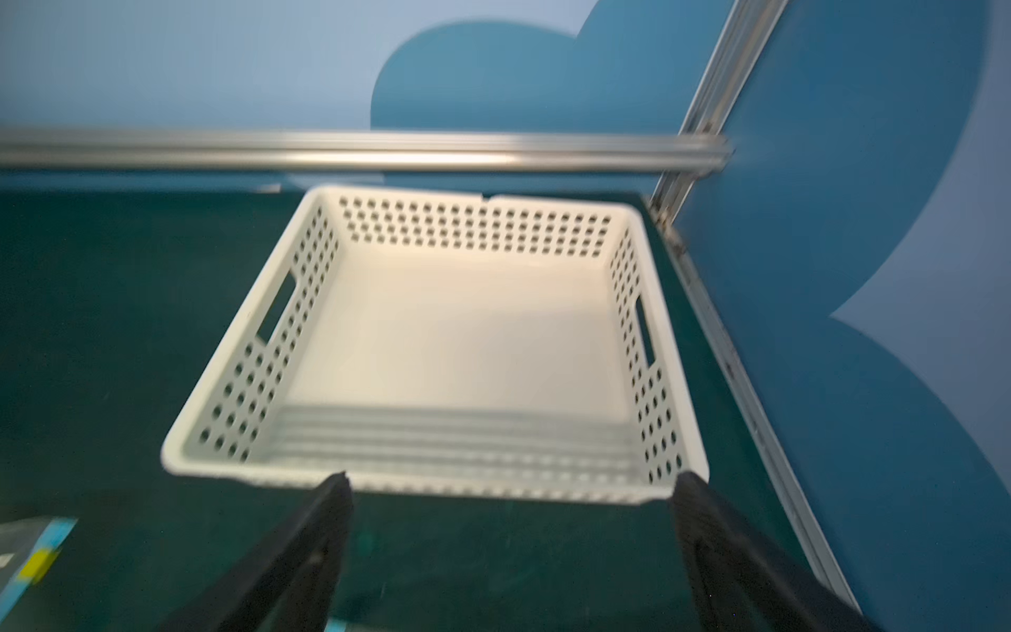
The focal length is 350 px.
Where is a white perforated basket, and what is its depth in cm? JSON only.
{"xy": [458, 361], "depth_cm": 34.7}
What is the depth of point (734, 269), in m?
0.381
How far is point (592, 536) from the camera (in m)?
0.274
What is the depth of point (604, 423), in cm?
31.8
